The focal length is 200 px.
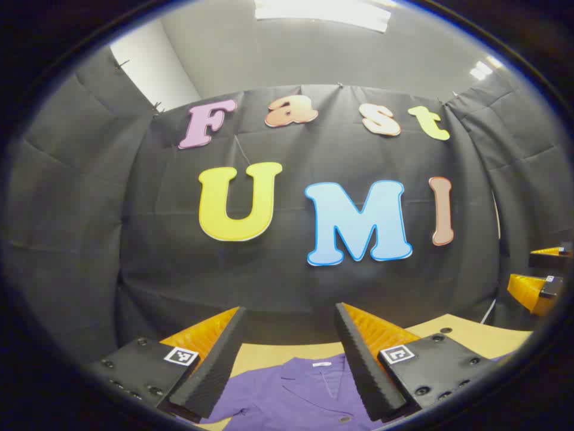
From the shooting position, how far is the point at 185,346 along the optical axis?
7.2cm

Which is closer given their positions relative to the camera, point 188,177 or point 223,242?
point 223,242

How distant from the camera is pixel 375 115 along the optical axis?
31.52 inches

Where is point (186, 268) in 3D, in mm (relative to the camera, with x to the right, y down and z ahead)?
(-423, 248, 693)

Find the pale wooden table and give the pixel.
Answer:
(470, 334)

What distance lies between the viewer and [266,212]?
0.73m

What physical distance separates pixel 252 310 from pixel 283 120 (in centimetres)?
101.1

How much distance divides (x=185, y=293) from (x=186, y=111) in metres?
1.18

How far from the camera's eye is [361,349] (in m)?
0.07

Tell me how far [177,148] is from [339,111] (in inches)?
35.19

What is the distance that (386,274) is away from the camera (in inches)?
25.63

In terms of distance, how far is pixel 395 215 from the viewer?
26.77 inches

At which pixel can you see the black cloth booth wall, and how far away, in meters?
(290, 281), 0.664 meters

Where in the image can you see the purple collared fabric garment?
[302, 395]

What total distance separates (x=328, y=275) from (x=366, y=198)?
0.37 meters

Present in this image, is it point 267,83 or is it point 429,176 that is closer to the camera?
point 429,176

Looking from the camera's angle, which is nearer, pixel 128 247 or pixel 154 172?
pixel 128 247

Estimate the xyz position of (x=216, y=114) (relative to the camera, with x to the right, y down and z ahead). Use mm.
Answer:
(-413, -672, 924)

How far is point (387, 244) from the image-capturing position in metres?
0.67

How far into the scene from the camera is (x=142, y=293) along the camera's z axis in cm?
67.5
